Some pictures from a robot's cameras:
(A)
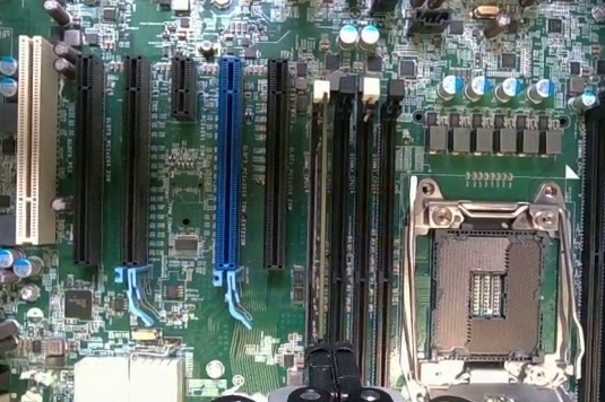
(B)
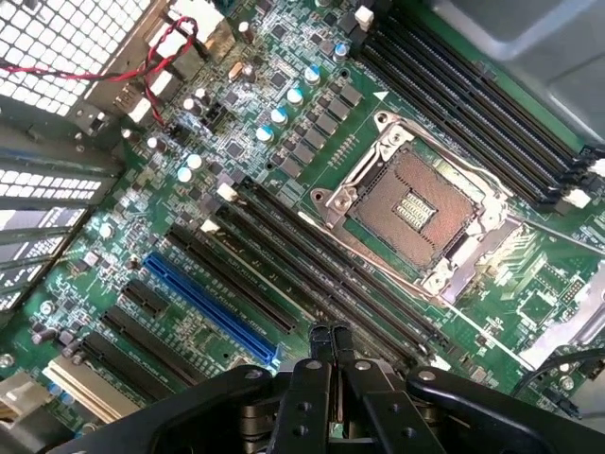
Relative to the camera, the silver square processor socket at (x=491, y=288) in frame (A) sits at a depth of 19.9 centimetres.
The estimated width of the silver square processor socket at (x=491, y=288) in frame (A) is 4.8 centimetres.
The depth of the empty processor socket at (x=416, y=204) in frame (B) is 21.0 centimetres.
